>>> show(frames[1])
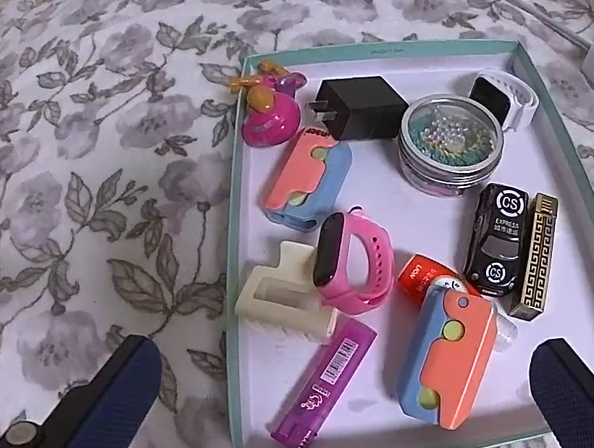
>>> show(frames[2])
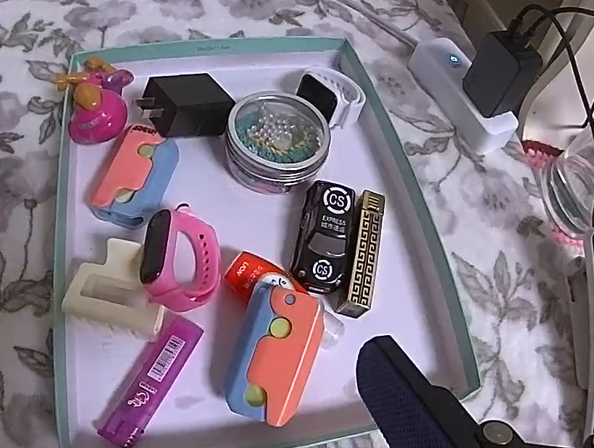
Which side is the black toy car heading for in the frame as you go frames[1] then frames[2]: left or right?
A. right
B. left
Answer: B
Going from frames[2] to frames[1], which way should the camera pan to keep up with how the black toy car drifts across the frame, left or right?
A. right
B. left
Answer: A
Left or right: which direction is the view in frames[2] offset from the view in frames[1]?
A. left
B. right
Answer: B
